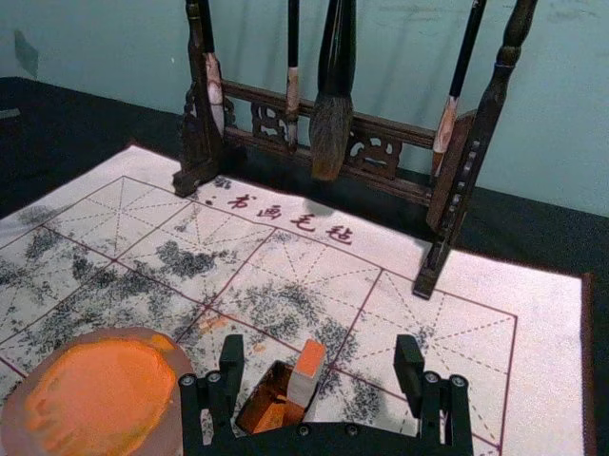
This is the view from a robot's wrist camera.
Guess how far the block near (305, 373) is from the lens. ~0.151 m.
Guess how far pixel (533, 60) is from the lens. ~0.316 m.
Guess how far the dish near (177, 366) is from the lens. ~0.220 m.
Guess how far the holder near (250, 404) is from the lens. ~0.189 m.
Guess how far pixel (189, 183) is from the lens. ~0.377 m.
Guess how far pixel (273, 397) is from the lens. ~0.207 m.
